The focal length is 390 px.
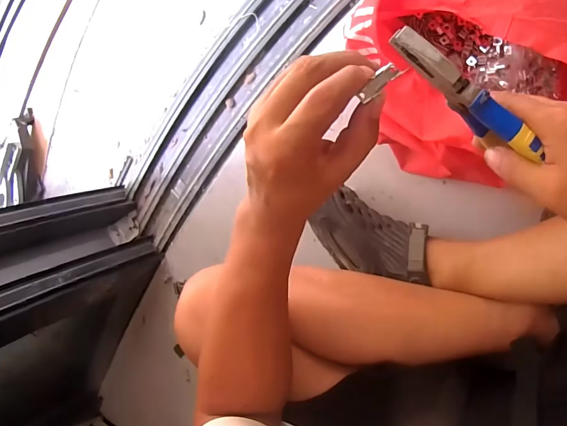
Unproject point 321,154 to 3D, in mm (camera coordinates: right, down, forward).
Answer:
(24, -38, 257)

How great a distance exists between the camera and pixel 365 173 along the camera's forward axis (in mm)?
568

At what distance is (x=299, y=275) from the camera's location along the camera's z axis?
1.481 feet

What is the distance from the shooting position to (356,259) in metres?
0.486

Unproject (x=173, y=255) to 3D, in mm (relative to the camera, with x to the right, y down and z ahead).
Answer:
(-228, 84, 778)

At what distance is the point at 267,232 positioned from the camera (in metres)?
0.301

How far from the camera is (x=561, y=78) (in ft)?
1.299

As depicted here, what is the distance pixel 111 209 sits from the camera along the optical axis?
0.777 m

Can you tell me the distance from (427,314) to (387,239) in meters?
0.109

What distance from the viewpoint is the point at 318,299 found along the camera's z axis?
42.6 centimetres

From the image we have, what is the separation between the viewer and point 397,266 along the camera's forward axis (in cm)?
47.2

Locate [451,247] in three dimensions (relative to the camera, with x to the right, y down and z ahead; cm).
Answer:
(19.8, 4.2, 43.4)

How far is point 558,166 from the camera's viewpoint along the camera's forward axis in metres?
0.200

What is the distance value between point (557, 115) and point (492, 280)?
0.246 m
